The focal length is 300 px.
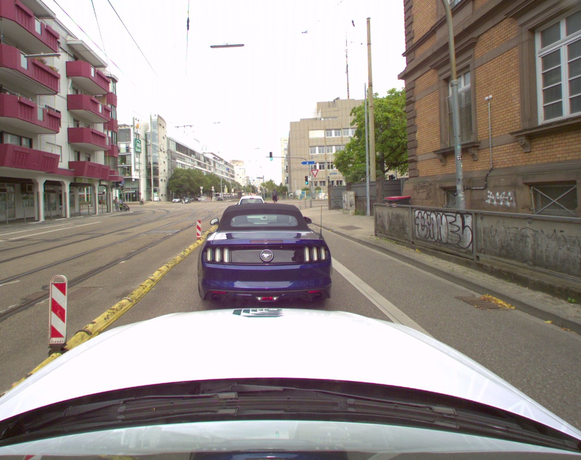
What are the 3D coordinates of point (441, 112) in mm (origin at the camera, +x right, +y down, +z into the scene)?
(5092, -4022, 10724)

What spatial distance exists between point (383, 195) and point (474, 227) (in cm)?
962

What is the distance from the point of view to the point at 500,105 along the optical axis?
846 cm

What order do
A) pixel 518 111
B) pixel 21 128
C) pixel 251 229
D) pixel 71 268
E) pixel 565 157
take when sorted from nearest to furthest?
pixel 251 229 → pixel 71 268 → pixel 565 157 → pixel 518 111 → pixel 21 128

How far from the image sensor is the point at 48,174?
65.8ft

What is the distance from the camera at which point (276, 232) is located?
4.15 metres

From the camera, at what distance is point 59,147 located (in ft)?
69.8

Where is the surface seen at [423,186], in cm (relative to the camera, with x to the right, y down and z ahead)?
(484, -167, 1188)

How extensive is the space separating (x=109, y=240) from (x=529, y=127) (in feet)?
41.8

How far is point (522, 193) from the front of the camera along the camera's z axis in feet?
26.0

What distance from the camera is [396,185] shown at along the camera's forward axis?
15.3m

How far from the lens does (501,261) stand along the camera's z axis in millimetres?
5441

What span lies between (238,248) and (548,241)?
4187 mm

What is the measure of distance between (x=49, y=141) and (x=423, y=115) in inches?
967

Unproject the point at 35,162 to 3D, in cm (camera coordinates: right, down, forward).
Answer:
(-1630, -416, 1704)

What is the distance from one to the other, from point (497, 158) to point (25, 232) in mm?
19757

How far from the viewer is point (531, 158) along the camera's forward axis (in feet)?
25.8

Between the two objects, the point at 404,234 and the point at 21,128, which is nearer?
the point at 404,234

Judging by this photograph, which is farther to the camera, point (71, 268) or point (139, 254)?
point (139, 254)

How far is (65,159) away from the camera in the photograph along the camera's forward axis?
871 inches

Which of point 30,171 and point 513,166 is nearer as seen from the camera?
point 513,166

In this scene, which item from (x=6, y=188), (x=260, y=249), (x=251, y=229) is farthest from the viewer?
(x=6, y=188)

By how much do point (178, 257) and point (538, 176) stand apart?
331 inches
